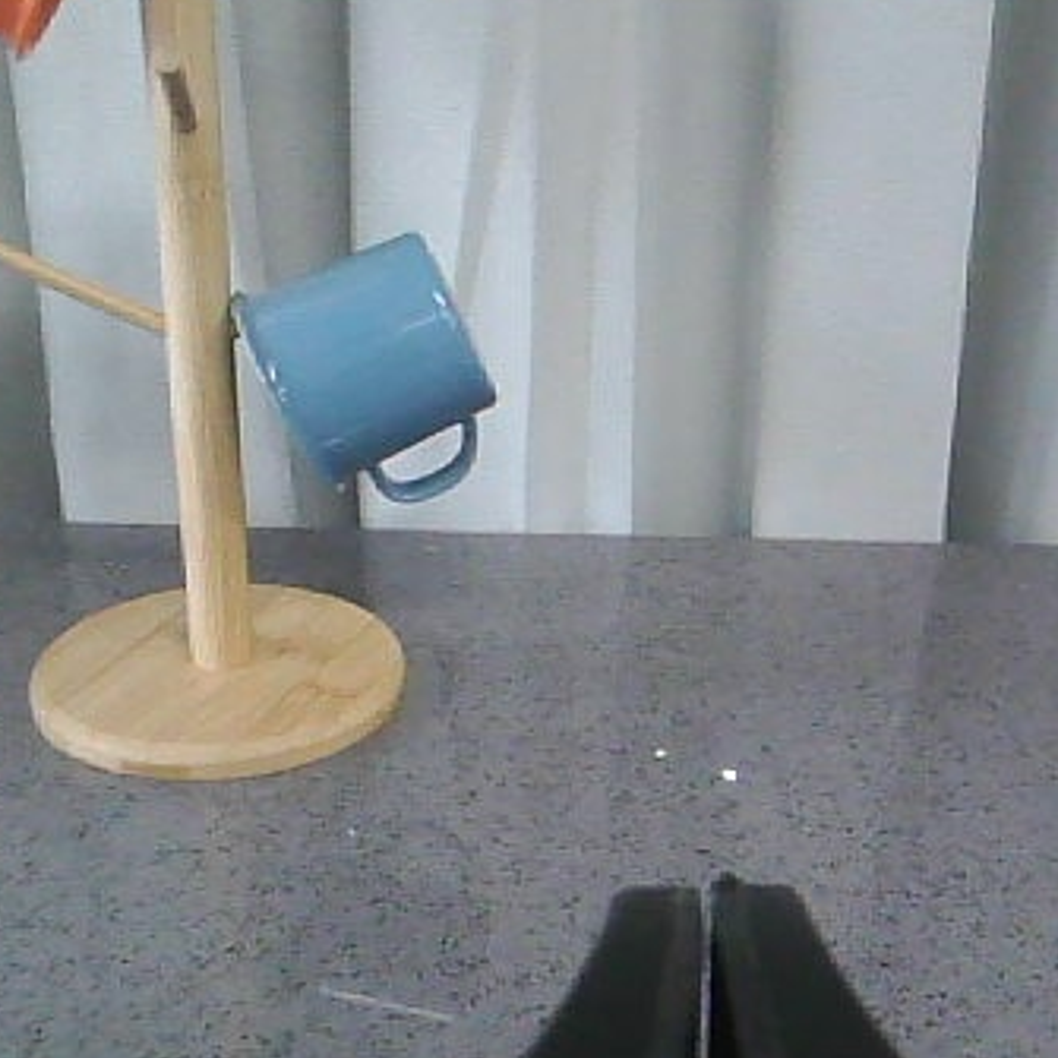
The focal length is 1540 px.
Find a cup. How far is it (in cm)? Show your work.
Position in the image: (364, 345)
Edges: (285, 418), (466, 336)
Size in pixels = √((466 − 285)² + (418 − 336)²) = 199 px
Actual size ≈ 6.5 cm
Depth = focal length × actual size ÷ size in pixels = 1540 × 6.5 ÷ 199 = 50.3 cm
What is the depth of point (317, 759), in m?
0.55
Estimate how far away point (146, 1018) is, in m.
0.42
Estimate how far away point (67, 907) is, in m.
0.46
